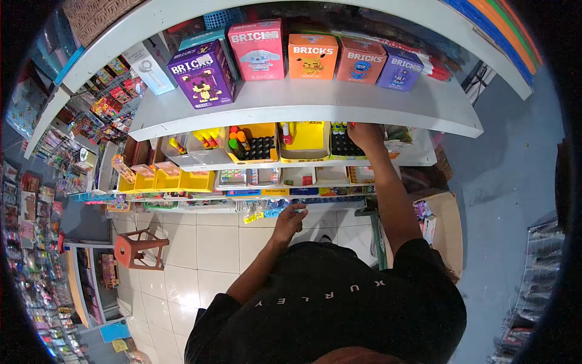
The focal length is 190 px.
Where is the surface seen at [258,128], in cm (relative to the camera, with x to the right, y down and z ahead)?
(-7.5, -16.2, 51.6)

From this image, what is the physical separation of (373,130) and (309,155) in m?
0.203

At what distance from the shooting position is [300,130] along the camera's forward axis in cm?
54.9

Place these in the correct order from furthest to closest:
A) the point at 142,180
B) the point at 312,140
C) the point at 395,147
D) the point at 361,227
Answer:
the point at 361,227
the point at 142,180
the point at 312,140
the point at 395,147

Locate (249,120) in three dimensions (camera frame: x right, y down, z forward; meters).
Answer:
(-0.064, -0.116, 0.315)

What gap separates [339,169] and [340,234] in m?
0.793

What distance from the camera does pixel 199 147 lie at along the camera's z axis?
53.0cm

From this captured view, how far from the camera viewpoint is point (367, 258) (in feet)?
4.356

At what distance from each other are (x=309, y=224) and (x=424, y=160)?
3.471ft

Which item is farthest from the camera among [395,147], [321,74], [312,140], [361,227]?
[361,227]

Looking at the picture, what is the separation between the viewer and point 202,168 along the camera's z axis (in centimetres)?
55.8

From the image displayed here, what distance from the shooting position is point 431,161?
0.513 metres

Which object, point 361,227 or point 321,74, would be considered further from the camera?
point 361,227

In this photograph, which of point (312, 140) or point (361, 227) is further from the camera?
point (361, 227)

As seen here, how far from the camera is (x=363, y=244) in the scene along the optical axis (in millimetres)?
1395

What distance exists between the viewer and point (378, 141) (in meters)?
0.381

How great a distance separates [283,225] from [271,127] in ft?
0.902

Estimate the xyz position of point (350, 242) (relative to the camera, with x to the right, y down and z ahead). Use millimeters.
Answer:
(540, 472, 1422)

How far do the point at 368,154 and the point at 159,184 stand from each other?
916mm

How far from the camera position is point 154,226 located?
149.5 cm

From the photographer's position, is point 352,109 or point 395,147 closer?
point 352,109

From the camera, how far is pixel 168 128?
1.033ft

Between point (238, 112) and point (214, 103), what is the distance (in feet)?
0.150
